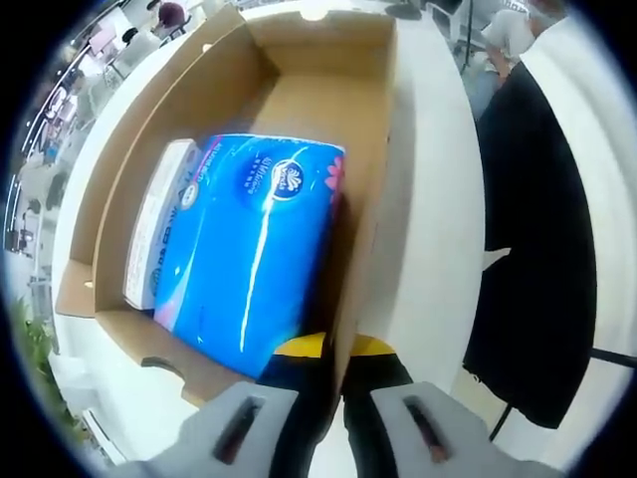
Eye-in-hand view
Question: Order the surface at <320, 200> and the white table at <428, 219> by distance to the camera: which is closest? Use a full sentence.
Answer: In the comparison between the surface at <320, 200> and the white table at <428, 219>, the closer to the camera is the surface at <320, 200>.

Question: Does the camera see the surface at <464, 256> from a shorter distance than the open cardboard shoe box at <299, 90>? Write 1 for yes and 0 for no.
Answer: 1

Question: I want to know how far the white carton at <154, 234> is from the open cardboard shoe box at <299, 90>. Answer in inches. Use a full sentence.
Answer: The estimated distance from the open cardboard shoe box at <299, 90> to the white carton at <154, 234> is 7.8 inches.

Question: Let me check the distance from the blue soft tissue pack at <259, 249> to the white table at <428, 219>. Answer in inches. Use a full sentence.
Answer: Measured point to point, the blue soft tissue pack at <259, 249> and the white table at <428, 219> are 5.1 inches apart.

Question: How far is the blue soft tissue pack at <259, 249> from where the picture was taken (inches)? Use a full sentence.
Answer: The camera sees the blue soft tissue pack at <259, 249> at a depth of 3.7 inches.

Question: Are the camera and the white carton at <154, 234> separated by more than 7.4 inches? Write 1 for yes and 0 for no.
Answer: 0

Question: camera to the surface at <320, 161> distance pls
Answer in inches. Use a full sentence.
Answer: From the viewpoint of this photo, the surface at <320, 161> is 4.0 inches away.

